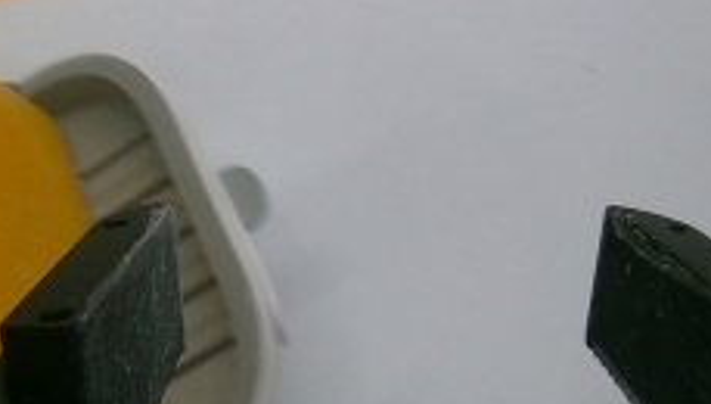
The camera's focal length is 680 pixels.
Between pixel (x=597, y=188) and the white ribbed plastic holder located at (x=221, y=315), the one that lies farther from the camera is pixel (x=597, y=188).
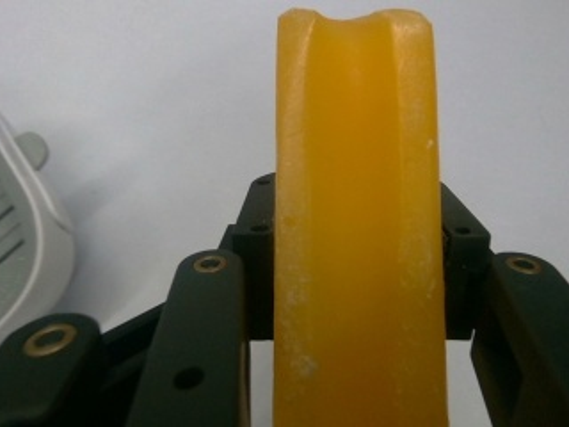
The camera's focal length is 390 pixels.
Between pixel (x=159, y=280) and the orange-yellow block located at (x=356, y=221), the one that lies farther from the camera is pixel (x=159, y=280).
